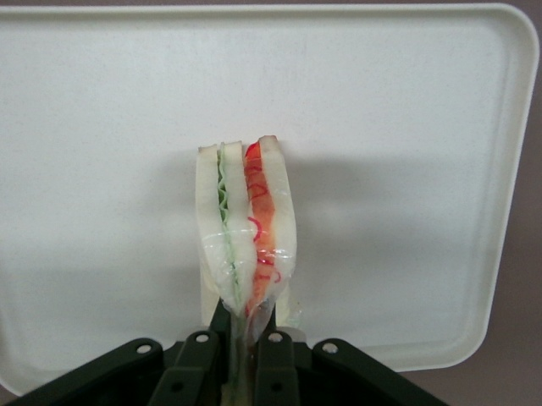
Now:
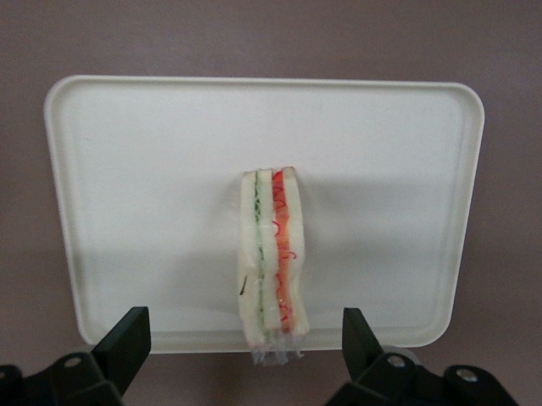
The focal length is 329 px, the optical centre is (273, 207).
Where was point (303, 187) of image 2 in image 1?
[289, 165]
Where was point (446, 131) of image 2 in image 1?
[483, 78]
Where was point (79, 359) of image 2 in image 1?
on the gripper
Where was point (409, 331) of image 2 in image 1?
[432, 347]
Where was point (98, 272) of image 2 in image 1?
[12, 295]
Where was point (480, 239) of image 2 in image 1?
[525, 226]
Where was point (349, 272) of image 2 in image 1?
[353, 278]
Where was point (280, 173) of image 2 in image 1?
[256, 146]
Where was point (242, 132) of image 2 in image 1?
[195, 90]
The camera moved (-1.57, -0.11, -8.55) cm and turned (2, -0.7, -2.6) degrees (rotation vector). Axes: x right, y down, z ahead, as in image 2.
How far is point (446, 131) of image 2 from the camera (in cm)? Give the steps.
Match in image 1: (483, 78)
Lens distortion: small
With the camera's turn undone = (483, 78) rotated by (-2, 0.7, 2.6) degrees = (491, 100)
Shift in x = 491 - 446 = 45 px
Pixels from centre = 491 - 273 = 218 px
Depth = (focal length * move right - pixels from centre * move ahead) / shift = (329 * (-1.57) - 218 * (-8.55)) / 45 = (-516.53 - (-1863.9)) / 45 = 1347.37 / 45 = 29.9 cm
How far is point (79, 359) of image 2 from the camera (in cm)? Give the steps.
Match in image 1: it moves with the camera, so can't triangulate
Depth ~ 10.6 cm
